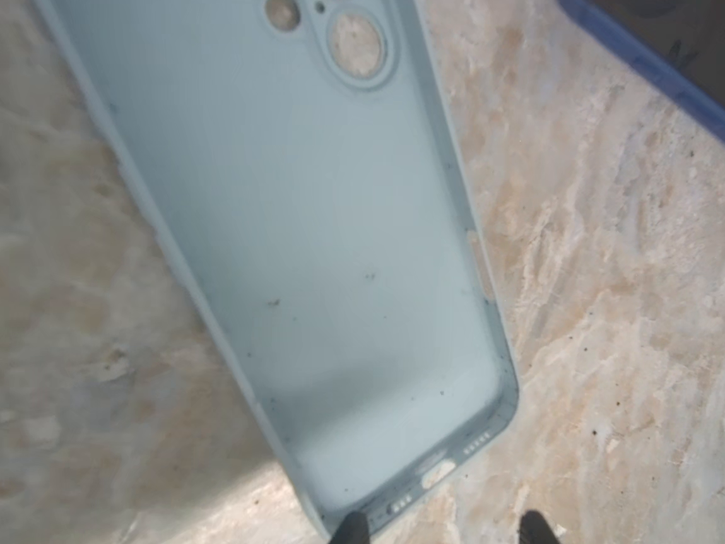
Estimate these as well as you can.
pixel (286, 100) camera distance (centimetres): 11.2
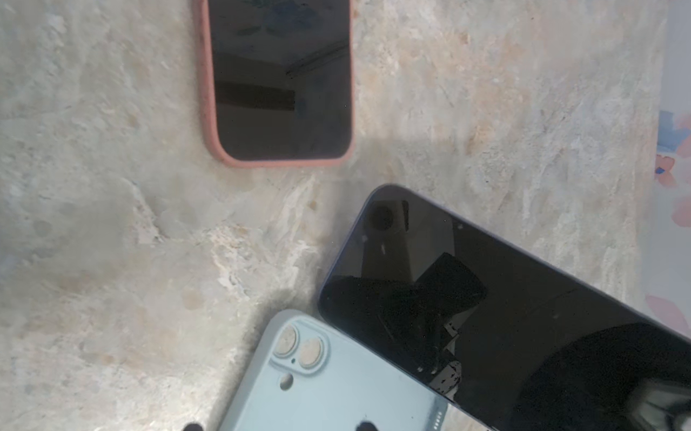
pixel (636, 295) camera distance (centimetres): 50.5
